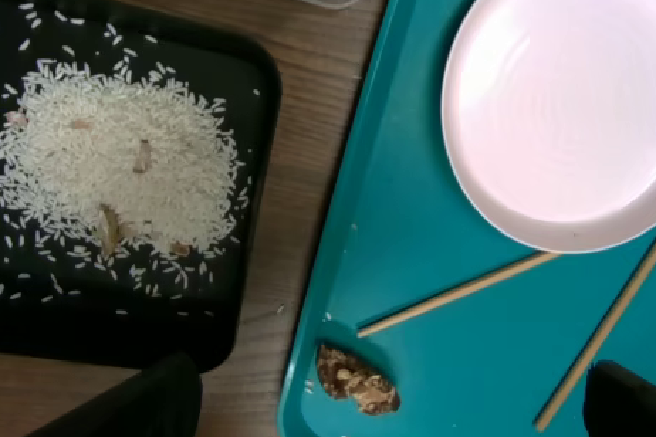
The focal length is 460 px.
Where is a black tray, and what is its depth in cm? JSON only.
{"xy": [67, 328], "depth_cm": 27.6}
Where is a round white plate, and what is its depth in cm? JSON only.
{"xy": [587, 78], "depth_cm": 28.8}
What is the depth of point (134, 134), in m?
0.253
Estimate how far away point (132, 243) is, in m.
0.269
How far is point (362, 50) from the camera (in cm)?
26.8
